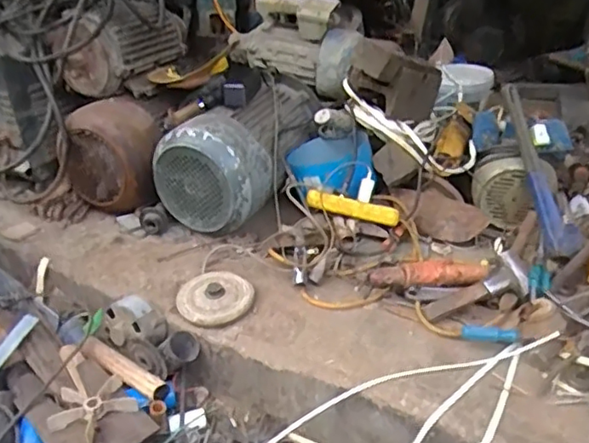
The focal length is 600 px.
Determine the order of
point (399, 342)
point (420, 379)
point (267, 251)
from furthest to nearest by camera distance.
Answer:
1. point (267, 251)
2. point (399, 342)
3. point (420, 379)

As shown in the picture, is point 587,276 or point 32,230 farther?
point 32,230

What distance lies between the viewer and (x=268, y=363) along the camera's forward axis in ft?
3.422

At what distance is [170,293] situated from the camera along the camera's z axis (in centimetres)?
123.5

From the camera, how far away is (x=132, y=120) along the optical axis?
1438mm

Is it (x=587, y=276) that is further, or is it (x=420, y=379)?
(x=587, y=276)

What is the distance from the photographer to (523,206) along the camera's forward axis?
1281 mm

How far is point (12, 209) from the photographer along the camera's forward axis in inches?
61.76

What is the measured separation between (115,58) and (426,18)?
1.260 metres

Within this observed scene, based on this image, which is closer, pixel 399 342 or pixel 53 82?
pixel 399 342

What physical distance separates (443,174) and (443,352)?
17.80 inches

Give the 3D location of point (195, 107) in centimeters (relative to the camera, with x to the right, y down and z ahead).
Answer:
(-23.6, -27.0, 141.6)

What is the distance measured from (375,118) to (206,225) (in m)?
0.460

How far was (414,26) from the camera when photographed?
7.064ft

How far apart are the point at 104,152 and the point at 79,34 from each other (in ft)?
0.985

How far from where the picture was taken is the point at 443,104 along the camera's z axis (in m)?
1.786

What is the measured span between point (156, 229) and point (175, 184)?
0.437ft

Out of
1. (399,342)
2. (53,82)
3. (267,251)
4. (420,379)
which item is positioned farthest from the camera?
(53,82)

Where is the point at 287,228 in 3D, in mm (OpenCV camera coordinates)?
(-16, 16, 1313)

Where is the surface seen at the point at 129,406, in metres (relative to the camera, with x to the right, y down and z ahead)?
(-0.289, 0.325, 1.046)

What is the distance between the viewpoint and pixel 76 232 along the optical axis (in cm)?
149.6

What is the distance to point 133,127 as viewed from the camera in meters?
1.442

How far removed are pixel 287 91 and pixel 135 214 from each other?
0.491m
